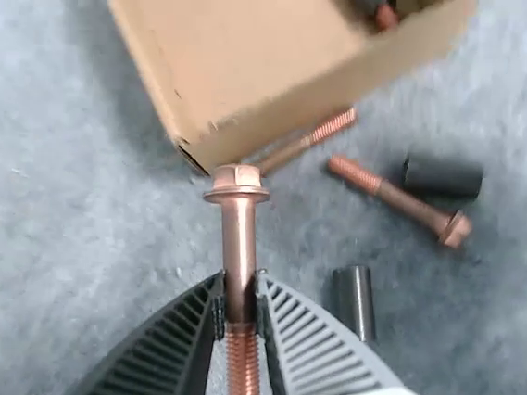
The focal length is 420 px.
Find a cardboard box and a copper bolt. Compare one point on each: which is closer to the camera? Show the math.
Cardboard box: pixel (238, 73), depth ≈ 25.1 cm
Copper bolt: pixel (452, 227), depth ≈ 19.9 cm
Comparison: 19.9 < 25.1
Closer to the camera: copper bolt
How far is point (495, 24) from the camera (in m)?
0.227
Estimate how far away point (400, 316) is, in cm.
20.6
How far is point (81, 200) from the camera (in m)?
0.258
